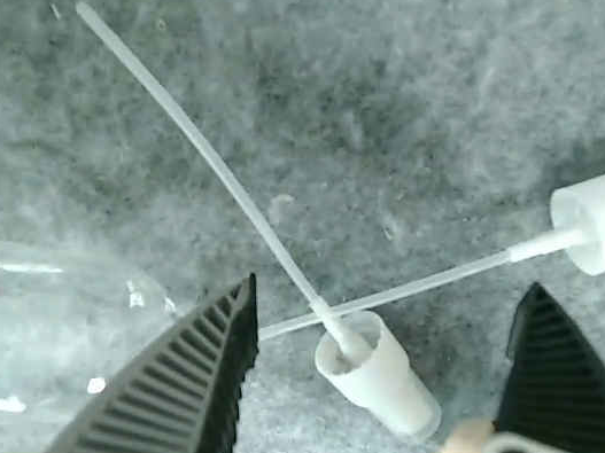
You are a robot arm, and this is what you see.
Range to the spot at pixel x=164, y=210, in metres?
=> The depth is 0.156 metres.
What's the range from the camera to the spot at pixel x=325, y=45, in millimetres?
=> About 135 millimetres.
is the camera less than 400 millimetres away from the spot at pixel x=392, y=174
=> Yes.
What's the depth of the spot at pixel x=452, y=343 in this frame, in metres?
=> Looks like 0.168 metres.
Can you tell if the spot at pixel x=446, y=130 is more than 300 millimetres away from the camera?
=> No.
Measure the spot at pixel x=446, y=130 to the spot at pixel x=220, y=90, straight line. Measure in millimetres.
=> It comes to 62 millimetres.
